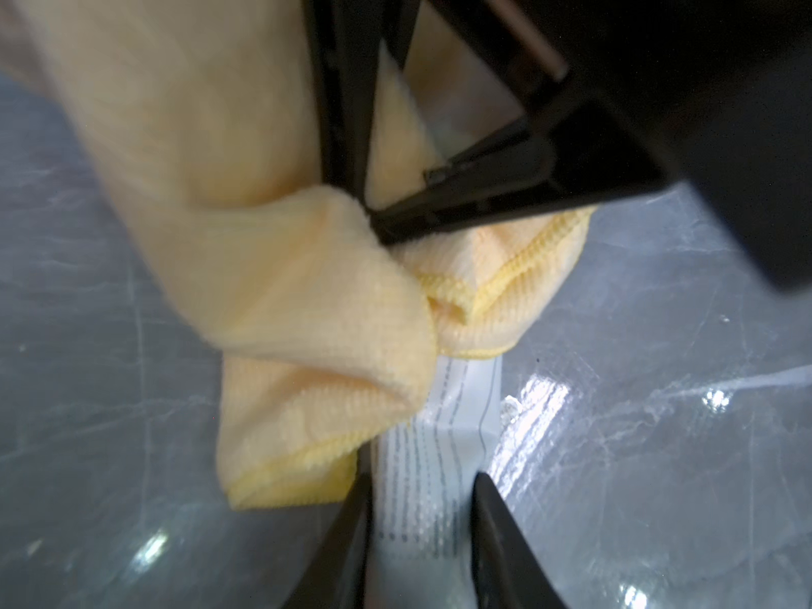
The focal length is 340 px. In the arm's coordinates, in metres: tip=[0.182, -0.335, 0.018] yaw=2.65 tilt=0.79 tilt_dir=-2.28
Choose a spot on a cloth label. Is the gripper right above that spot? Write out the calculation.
Cloth label: at (443, 401)
Where the gripper would land: (425, 491)
Error right in the picture ≈ 0.002 m
Error up in the picture ≈ 0.022 m
Picture right, in the arm's axes = (cos(yaw), sin(yaw)) = (cos(2.65), sin(2.65)) = (-0.882, 0.472)
Picture up, in the arm's axes = (-sin(yaw), cos(yaw)) = (-0.472, -0.882)
Move = error right · picture right + error up · picture up = 0.002 · (-0.882, 0.472) + 0.022 · (-0.472, -0.882) = (-0.012, -0.018) m
Goal = tip + move = (0.182, -0.335) + (-0.012, -0.018) = (0.170, -0.353) m
Length of the move = √((-0.012)² + (-0.018)²) = 0.022 m
Lined up (within 0.02 m)? 0.022 ≥ 0.02, so no
